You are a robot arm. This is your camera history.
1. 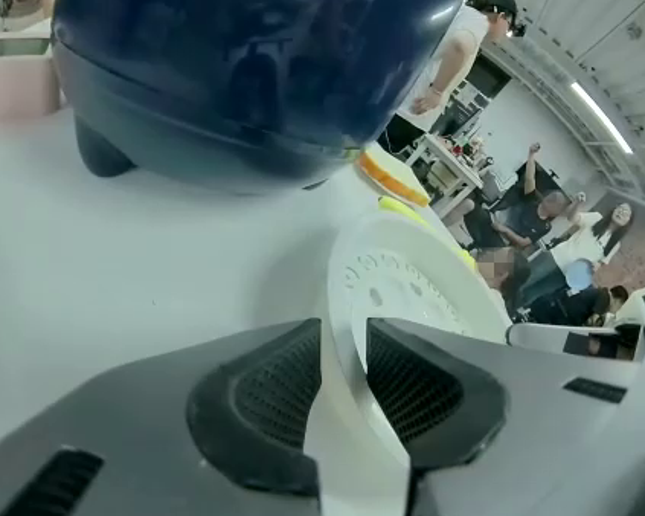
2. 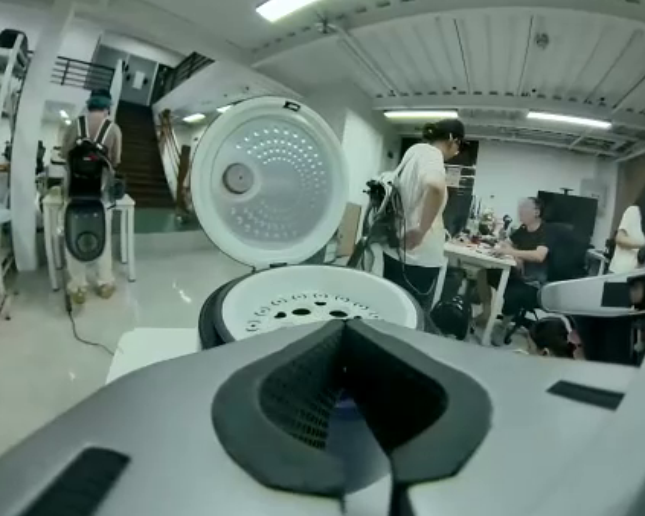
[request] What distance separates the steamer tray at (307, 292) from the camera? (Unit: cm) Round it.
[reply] Approx. 36 centimetres
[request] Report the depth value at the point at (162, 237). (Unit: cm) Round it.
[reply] Approx. 276 centimetres
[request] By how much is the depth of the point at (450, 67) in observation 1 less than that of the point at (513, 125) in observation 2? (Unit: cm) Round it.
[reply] 206 centimetres
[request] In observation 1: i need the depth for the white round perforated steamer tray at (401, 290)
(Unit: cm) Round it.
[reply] Approx. 18 centimetres
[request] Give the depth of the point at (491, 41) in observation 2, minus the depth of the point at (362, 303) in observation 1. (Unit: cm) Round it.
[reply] 116 centimetres
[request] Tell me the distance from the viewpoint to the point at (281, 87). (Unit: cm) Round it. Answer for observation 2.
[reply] Approx. 303 centimetres
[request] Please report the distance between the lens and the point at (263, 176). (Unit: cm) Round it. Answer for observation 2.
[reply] Approx. 33 centimetres
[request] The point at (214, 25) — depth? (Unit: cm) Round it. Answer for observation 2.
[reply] Approx. 174 centimetres
